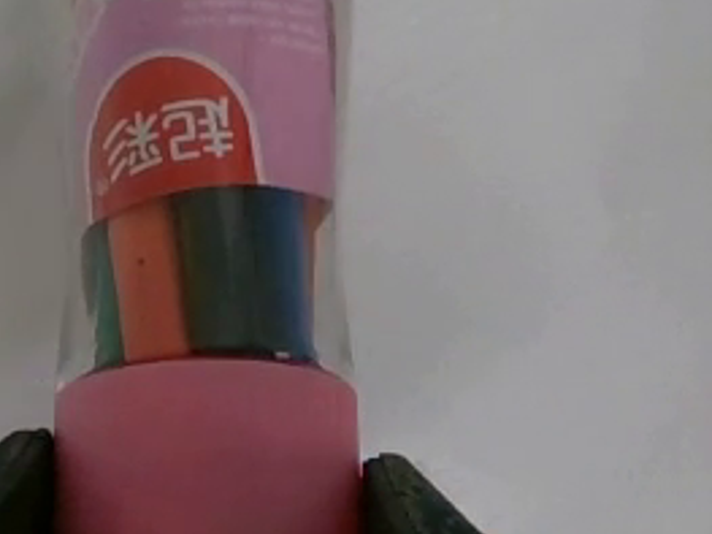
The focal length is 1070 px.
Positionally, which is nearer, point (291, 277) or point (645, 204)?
point (291, 277)

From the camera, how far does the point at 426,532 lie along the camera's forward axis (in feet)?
0.35

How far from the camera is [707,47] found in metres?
0.31

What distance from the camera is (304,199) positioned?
5.72 inches

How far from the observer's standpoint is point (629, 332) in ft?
0.95

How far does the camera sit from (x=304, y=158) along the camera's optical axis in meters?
0.15

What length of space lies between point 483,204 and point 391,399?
54 mm

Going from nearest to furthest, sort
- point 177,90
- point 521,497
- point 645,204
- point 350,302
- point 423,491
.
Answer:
point 423,491
point 177,90
point 350,302
point 521,497
point 645,204

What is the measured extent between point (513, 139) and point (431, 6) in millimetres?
38

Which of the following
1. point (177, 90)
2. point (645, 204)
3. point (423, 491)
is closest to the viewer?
point (423, 491)

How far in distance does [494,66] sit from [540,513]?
0.11m

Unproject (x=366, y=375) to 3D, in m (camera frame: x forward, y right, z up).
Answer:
(0.247, 0.002, -0.025)

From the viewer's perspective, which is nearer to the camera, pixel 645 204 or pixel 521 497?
pixel 521 497

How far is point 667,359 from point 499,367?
5.6 cm

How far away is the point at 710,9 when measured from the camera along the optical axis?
30.9 centimetres

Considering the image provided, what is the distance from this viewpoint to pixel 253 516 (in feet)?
0.41

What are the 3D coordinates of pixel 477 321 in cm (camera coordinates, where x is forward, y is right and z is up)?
(26.4, 2.9, -1.4)

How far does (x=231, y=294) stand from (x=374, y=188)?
0.393ft

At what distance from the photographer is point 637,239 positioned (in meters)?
0.29

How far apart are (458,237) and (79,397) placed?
0.14m

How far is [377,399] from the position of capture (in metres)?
0.25

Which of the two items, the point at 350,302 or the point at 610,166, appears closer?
the point at 350,302

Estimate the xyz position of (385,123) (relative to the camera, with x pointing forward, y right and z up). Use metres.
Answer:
(0.253, 0.006, 0.033)
